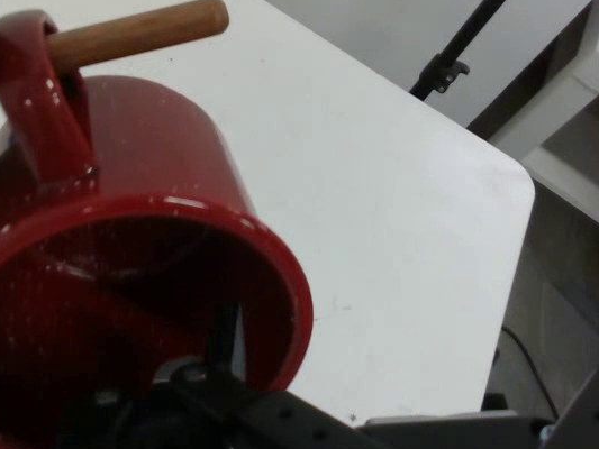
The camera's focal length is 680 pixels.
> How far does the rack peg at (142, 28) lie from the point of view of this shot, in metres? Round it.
0.17m
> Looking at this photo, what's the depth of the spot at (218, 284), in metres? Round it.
0.25m
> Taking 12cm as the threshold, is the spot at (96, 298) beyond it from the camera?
yes
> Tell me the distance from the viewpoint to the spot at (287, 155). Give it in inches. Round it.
21in
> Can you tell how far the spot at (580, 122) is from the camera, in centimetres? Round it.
124cm
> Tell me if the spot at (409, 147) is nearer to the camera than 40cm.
no
